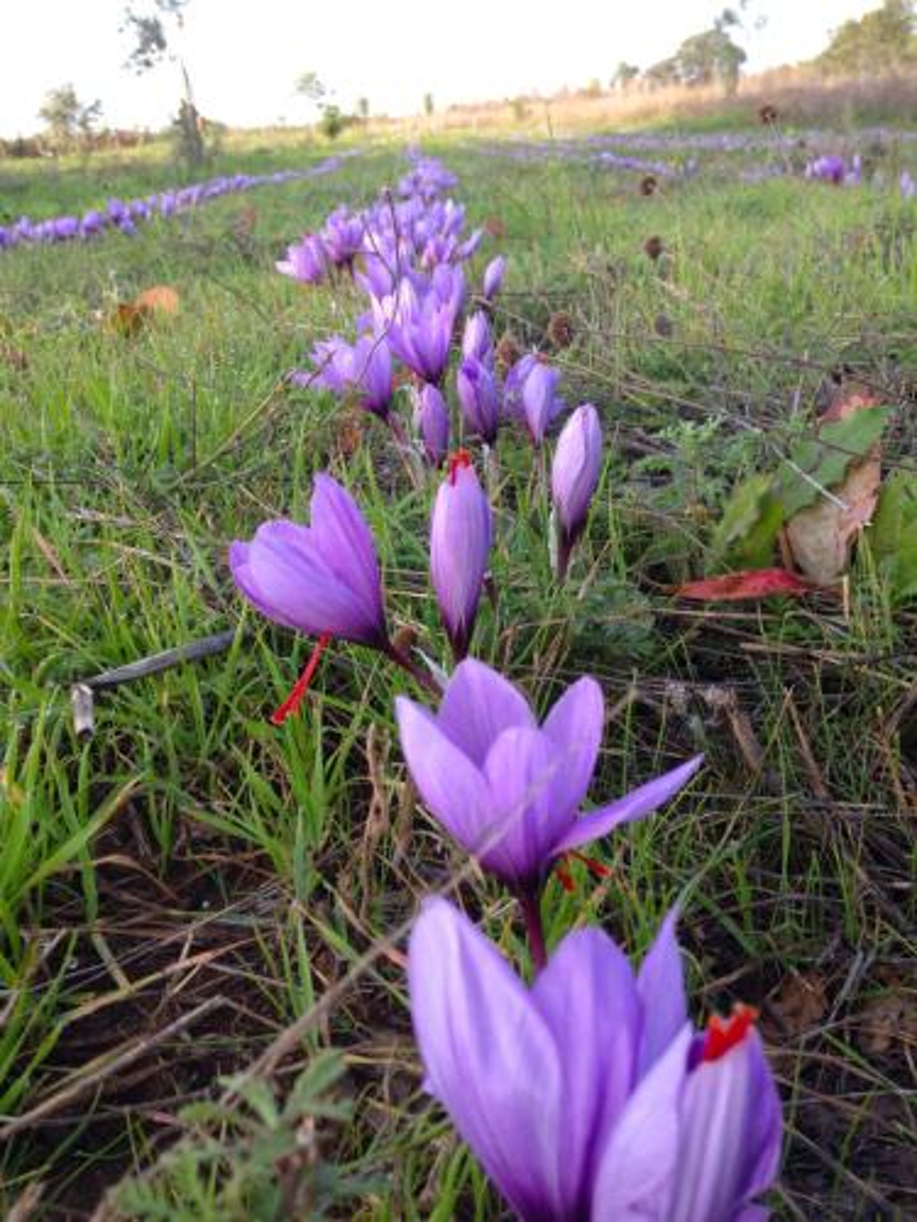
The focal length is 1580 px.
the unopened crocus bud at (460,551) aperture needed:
1.3 cm
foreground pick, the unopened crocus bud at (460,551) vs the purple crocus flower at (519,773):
the purple crocus flower
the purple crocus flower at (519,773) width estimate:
4.6 cm
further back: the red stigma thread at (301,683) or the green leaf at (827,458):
the green leaf
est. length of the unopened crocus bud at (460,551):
4.5 cm
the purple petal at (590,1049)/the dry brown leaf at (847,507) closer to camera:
the purple petal
